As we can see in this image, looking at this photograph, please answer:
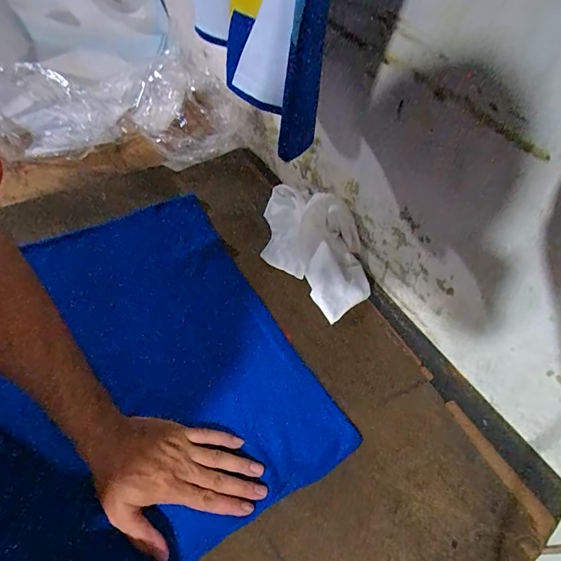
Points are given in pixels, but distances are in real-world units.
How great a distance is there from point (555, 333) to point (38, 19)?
1.189 m

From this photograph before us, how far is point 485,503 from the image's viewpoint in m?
0.438

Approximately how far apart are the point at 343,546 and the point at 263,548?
0.283 feet

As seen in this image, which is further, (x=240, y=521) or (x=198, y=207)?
(x=198, y=207)

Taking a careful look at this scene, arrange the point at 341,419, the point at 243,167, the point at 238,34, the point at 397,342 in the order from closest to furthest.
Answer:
1. the point at 238,34
2. the point at 341,419
3. the point at 397,342
4. the point at 243,167

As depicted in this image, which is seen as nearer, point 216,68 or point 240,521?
point 240,521

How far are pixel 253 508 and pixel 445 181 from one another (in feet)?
1.427

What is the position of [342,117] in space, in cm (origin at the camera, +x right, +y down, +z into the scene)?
(9.0, -23.7, 61.1)

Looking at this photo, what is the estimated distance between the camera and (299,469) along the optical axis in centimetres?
43.4

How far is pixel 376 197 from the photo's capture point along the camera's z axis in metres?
0.586

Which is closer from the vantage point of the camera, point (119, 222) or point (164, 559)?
point (164, 559)

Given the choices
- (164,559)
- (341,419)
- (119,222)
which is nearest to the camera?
(164,559)

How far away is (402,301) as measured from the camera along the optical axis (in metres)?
0.612

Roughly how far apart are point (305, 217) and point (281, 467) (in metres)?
0.406

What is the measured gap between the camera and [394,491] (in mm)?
436

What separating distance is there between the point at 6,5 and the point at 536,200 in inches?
44.98

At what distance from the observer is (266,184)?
0.760 m

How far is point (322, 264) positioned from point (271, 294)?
0.092 meters

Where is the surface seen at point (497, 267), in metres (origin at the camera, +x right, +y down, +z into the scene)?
(0.251, -0.013, 0.464)

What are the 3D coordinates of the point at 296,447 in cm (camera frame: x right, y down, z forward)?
(1.9, 19.9, 45.1)

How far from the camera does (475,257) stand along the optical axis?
484mm

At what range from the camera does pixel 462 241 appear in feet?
1.616

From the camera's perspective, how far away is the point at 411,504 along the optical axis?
429 mm
